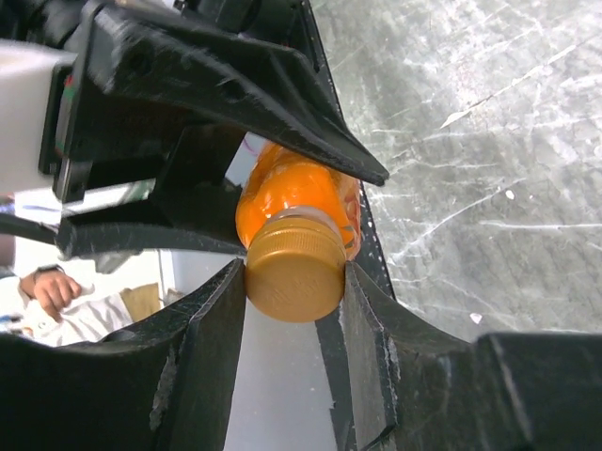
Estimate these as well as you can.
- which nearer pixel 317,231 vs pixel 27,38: pixel 317,231
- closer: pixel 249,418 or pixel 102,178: pixel 102,178
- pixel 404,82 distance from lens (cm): 37.5
